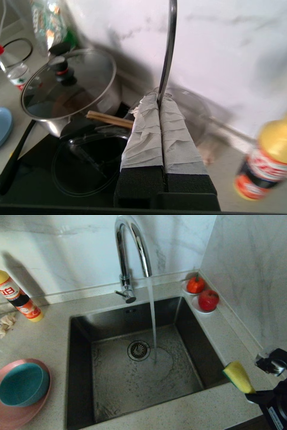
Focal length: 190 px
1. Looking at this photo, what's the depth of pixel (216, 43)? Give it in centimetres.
31.3
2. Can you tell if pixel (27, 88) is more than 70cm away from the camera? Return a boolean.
false
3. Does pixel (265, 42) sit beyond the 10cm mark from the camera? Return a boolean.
true
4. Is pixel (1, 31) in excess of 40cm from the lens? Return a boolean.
true
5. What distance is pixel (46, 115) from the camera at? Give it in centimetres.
43.6
